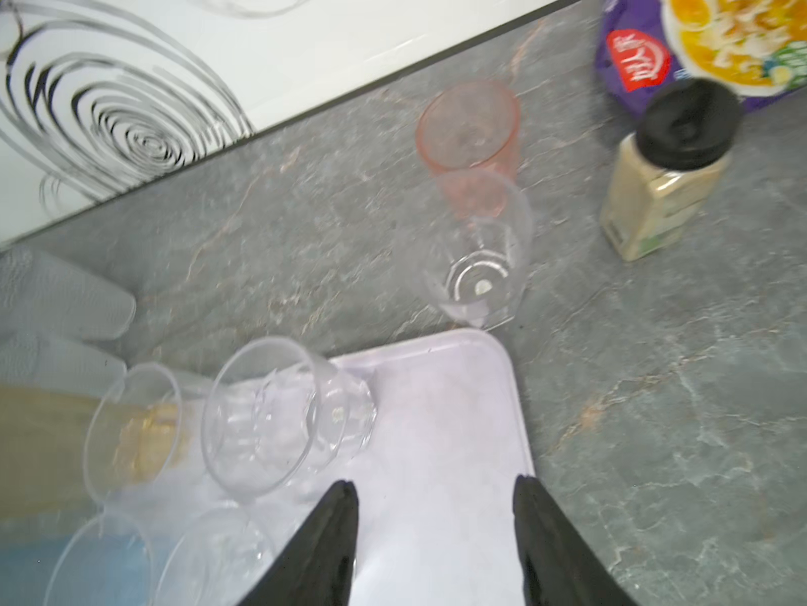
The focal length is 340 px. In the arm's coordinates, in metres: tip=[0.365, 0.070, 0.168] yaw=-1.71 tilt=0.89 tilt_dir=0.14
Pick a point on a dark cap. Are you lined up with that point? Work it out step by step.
Dark cap: at (691, 118)
Going straight down, the gripper lands at: (502, 465)
Gap right in the image ≈ 0.115 m
Gap up in the image ≈ 0.145 m
Image right, in the arm's axes = (cos(yaw), sin(yaw)) = (cos(-1.71), sin(-1.71)) = (-0.139, -0.990)
Image up, in the arm's axes = (-sin(yaw), cos(yaw)) = (0.990, -0.139)
Move = gap right × image right + gap up × image up = 0.115 × (-0.139, -0.990) + 0.145 × (0.990, -0.139) = (0.128, -0.134) m
New position = tip + move = (0.365, 0.070) + (0.128, -0.134) = (0.493, -0.064) m
Distance to move = √(0.128² + (-0.134)²) = 0.185 m
Lined up (within 0.02 m)? 0.185 ≥ 0.02, so no
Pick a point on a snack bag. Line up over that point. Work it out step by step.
Snack bag: at (765, 47)
Going straight down, the gripper lands at: (502, 465)
Gap right in the image ≈ 0.220 m
Gap up in the image ≈ 0.270 m
Image right, in the arm's axes = (cos(yaw), sin(yaw)) = (cos(-1.71), sin(-1.71)) = (-0.139, -0.990)
Image up, in the arm's axes = (-sin(yaw), cos(yaw)) = (0.990, -0.139)
Move = gap right × image right + gap up × image up = 0.220 × (-0.139, -0.990) + 0.270 × (0.990, -0.139) = (0.237, -0.255) m
New position = tip + move = (0.365, 0.070) + (0.237, -0.255) = (0.602, -0.185) m
Distance to move = √(0.237² + (-0.255)²) = 0.348 m
Lined up to begin with (within 0.02 m)? 0.348 ≥ 0.02, so no
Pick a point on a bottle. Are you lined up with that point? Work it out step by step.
Bottle: at (674, 156)
Going straight down, the gripper lands at: (502, 465)
Gap right in the image ≈ 0.106 m
Gap up in the image ≈ 0.132 m
Image right, in the arm's axes = (cos(yaw), sin(yaw)) = (cos(-1.71), sin(-1.71)) = (-0.139, -0.990)
Image up, in the arm's axes = (-sin(yaw), cos(yaw)) = (0.990, -0.139)
Move = gap right × image right + gap up × image up = 0.106 × (-0.139, -0.990) + 0.132 × (0.990, -0.139) = (0.116, -0.123) m
New position = tip + move = (0.365, 0.070) + (0.116, -0.123) = (0.481, -0.053) m
Distance to move = √(0.116² + (-0.123)²) = 0.169 m
Lined up (within 0.02 m)? 0.169 ≥ 0.02, so no
